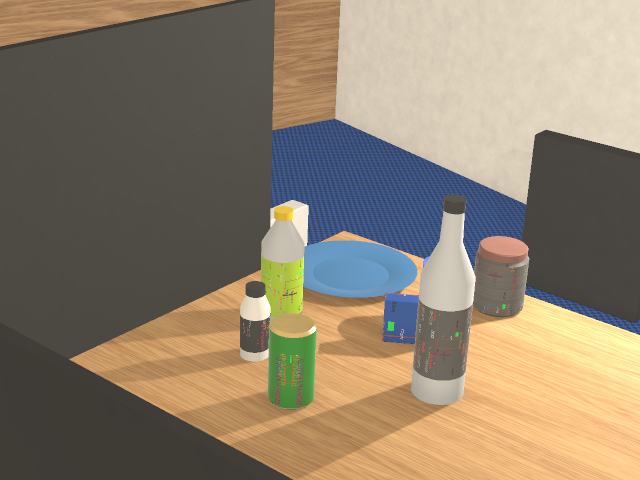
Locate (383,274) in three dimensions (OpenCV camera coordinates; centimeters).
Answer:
(11.2, 6.1, 191.7)

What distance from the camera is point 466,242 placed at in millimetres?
4356

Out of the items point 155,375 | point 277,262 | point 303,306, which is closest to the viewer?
point 155,375

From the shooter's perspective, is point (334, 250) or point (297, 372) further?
point (334, 250)

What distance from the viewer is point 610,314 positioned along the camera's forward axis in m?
3.820

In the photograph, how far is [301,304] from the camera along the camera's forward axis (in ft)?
5.738

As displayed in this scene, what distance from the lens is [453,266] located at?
1.466 m

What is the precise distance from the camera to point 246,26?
6.601 ft

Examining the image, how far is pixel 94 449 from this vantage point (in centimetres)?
121.8

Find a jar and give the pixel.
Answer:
(500, 276)

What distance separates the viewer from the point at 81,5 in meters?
4.716

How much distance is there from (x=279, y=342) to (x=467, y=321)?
10.34 inches

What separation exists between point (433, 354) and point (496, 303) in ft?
0.989

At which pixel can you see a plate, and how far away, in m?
[356,269], 1.932 m

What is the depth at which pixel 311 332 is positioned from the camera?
147.7cm

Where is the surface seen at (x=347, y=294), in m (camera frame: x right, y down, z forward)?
(0.046, 0.091, 1.819)

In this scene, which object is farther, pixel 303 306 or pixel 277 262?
pixel 303 306

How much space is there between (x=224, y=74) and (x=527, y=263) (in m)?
0.661

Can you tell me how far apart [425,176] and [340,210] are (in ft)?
1.982
